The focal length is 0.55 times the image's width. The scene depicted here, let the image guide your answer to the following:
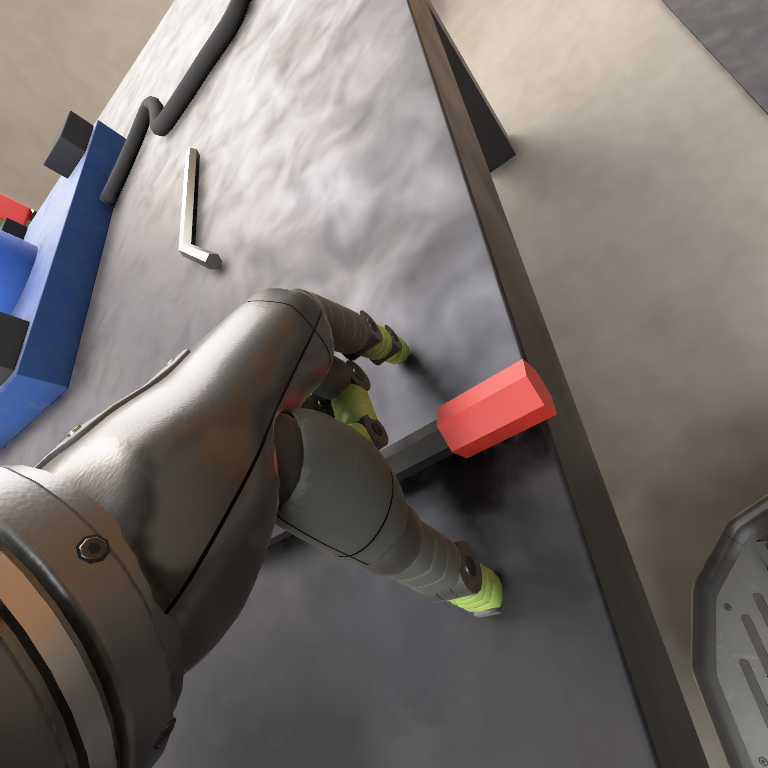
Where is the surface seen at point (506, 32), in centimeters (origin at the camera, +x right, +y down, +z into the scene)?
(43.9, -125.9, 156.8)

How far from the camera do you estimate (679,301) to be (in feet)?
3.08

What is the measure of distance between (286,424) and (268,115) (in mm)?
466

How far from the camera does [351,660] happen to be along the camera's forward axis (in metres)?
0.19

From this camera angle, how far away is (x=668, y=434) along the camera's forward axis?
0.88 metres

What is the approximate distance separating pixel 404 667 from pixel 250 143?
0.49m

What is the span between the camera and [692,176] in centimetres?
100.4

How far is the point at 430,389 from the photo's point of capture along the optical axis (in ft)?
0.70

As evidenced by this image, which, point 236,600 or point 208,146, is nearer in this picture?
point 236,600

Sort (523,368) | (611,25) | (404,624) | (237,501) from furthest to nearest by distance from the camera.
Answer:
1. (611,25)
2. (404,624)
3. (523,368)
4. (237,501)

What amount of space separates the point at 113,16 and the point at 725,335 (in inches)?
232.89

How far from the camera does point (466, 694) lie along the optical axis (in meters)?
0.16

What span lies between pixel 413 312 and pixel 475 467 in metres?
0.09

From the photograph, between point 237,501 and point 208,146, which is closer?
point 237,501

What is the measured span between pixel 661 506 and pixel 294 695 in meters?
0.87

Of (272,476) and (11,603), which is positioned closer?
(11,603)

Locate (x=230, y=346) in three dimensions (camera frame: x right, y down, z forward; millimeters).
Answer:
(-37, -9, 105)

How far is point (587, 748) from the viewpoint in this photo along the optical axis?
0.13 meters

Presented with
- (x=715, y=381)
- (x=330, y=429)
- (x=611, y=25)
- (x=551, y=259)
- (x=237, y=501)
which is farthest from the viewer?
(x=611, y=25)

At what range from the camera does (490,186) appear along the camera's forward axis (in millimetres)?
301

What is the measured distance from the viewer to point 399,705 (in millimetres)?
173

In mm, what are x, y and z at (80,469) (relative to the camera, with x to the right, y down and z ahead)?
(-50, 14, 72)

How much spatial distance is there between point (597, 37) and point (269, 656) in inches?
68.34
